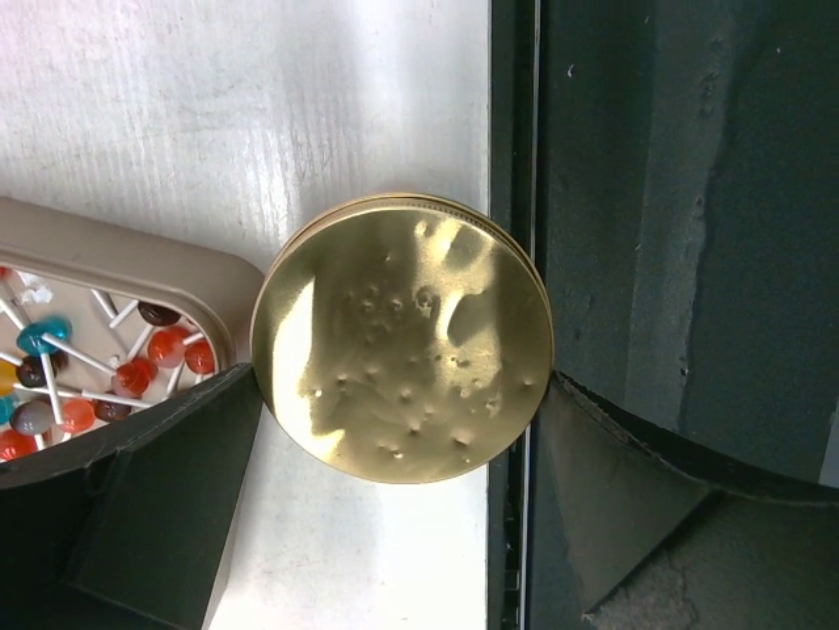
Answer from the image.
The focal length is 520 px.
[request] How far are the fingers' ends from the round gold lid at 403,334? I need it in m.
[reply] 0.021 m away.
